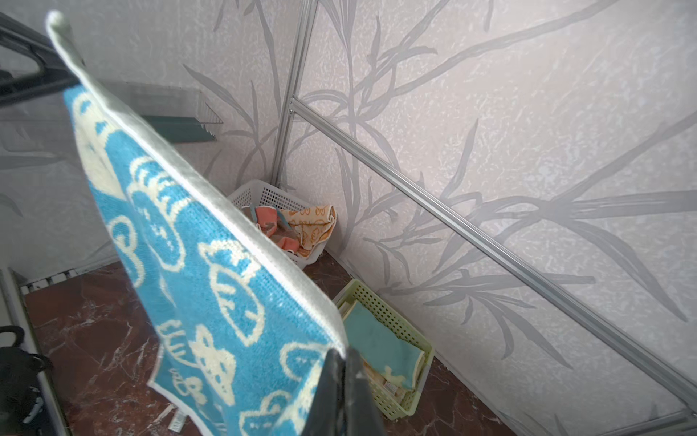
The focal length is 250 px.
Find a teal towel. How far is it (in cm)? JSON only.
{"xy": [388, 353], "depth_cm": 68.2}
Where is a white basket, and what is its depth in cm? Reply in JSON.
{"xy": [255, 193], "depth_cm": 93.2}
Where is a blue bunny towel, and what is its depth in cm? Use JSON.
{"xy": [248, 324], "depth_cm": 12.2}
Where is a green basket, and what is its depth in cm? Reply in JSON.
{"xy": [357, 291], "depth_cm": 78.3}
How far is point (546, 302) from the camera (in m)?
0.58
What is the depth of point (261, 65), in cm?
73.6
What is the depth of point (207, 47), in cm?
60.8
